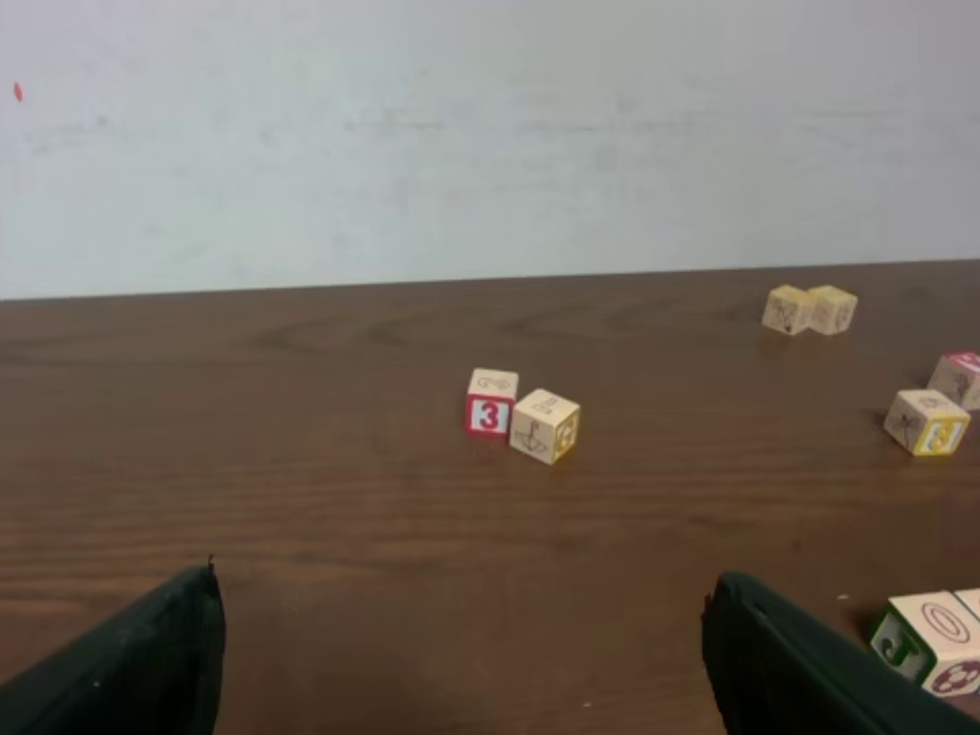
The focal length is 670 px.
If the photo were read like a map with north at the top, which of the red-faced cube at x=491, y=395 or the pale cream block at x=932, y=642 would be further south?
The pale cream block.
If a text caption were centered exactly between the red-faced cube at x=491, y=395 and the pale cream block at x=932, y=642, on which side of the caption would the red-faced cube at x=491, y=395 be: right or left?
Left.
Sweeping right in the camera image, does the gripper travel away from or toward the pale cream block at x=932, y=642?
Toward.
